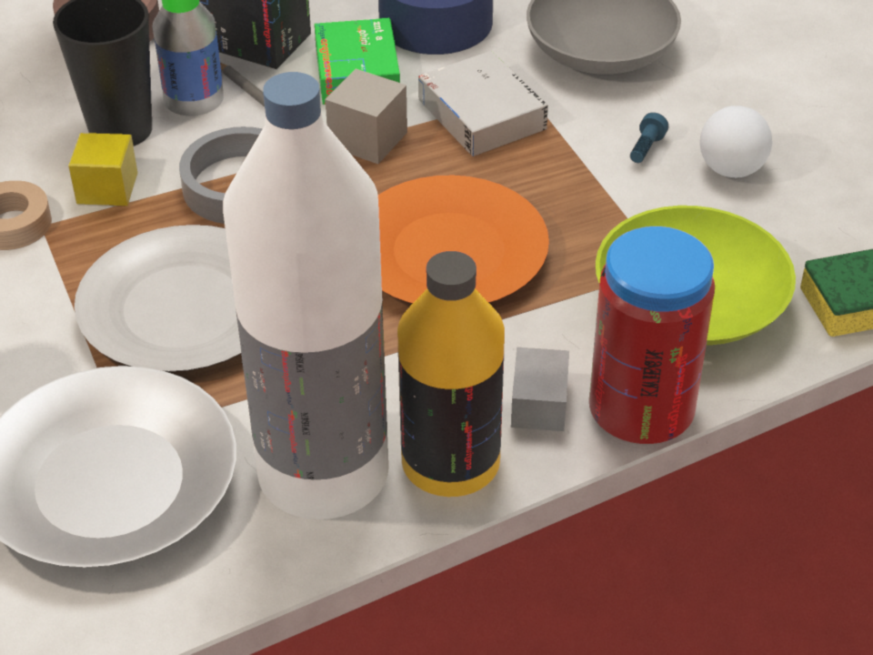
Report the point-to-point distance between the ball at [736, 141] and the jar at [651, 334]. 1.0 ft
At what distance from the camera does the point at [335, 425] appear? 3.2 ft
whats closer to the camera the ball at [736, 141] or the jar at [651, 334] The jar
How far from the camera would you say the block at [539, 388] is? 3.5 ft
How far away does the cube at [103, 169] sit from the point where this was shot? 4.1 ft
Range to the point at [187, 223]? 4.1 ft
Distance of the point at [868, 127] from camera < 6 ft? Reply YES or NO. YES
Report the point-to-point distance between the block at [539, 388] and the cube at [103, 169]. 1.3 ft
